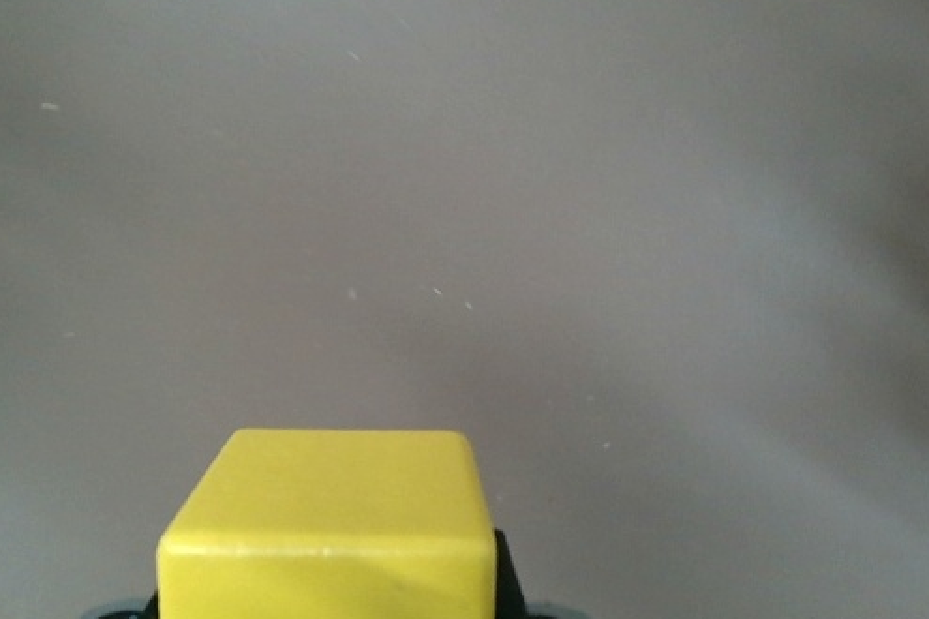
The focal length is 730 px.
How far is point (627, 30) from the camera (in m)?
0.412
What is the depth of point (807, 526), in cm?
47.9
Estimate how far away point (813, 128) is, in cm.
41.8
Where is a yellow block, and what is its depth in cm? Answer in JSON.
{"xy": [325, 563], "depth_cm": 10.9}
